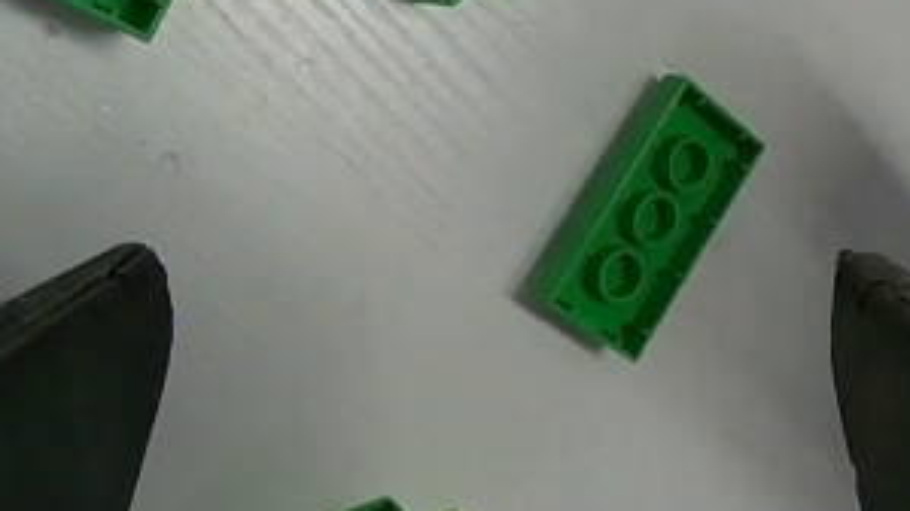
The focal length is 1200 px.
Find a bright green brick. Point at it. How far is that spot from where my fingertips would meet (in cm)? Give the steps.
Where the fingertips would meet: pixel (494, 276), depth: about 14.9 cm
Bright green brick: pixel (610, 275), depth: about 29.2 cm
Ahead = object depth - fingertip depth = 29.2 - 14.9 = 14.3 cm
Right of the fingertips: about 2.3 cm
Down from the fingertips: about 1.6 cm
Distance = sqrt(ahead^2 + right^2 + down^2) = sqrt(14.3^2 + 2.3^2 + 1.6^2) = 14.6 cm
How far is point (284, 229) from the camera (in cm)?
25.6
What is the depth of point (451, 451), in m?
0.285
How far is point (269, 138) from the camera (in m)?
0.251
